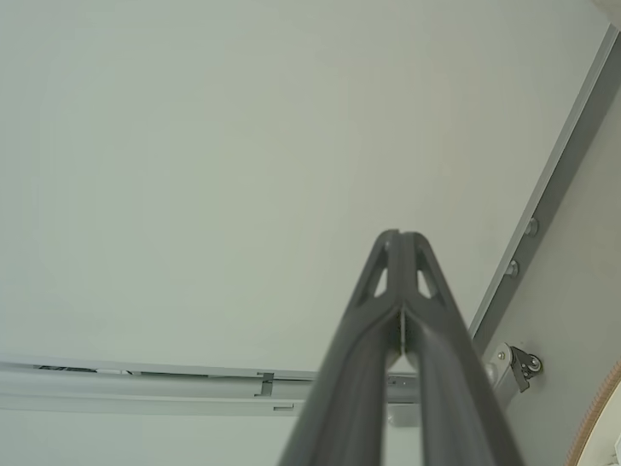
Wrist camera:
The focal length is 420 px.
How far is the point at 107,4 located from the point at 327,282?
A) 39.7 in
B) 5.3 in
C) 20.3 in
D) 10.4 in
C) 20.3 in
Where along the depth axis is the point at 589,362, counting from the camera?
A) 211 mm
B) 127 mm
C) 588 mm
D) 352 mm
C) 588 mm
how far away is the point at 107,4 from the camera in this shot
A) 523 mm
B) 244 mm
A) 523 mm
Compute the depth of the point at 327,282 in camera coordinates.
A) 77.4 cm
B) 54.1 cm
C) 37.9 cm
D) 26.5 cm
A) 77.4 cm
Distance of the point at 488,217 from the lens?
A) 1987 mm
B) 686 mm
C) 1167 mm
B) 686 mm
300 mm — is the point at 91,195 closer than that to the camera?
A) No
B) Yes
A) No
